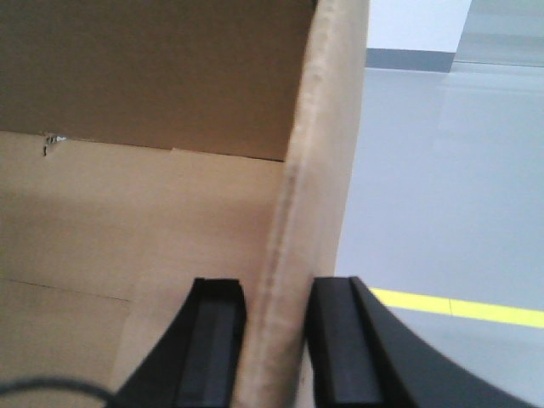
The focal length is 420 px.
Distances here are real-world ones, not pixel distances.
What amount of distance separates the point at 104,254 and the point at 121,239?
17mm

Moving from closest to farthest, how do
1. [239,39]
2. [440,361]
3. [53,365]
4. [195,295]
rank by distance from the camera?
[440,361] → [195,295] → [239,39] → [53,365]

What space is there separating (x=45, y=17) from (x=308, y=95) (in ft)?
0.507

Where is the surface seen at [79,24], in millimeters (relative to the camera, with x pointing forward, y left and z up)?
(186, 85, 73)

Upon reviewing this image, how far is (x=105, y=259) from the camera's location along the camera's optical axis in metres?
0.315

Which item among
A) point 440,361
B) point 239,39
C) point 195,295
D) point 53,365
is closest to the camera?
point 440,361

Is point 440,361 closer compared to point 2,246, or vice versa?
point 440,361

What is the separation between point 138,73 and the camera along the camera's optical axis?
0.215 m

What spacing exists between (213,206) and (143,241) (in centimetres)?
6.1

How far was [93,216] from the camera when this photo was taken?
0.332 m

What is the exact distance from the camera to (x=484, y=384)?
0.068 meters

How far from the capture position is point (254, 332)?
0.084m

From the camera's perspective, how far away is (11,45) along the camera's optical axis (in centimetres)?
22.2

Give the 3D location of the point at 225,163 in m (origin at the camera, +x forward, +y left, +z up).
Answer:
(0.339, 0.038, 0.021)

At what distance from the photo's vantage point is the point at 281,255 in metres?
0.086

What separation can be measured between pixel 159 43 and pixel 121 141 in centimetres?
19.1

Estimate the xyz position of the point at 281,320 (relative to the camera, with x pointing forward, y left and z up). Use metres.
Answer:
(0.087, -0.002, -0.027)

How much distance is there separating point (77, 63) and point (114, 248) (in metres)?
0.146

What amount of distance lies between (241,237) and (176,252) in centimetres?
5.3

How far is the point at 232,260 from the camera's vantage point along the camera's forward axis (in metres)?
0.327

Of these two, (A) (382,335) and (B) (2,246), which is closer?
(A) (382,335)

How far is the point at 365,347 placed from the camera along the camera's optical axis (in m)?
0.085
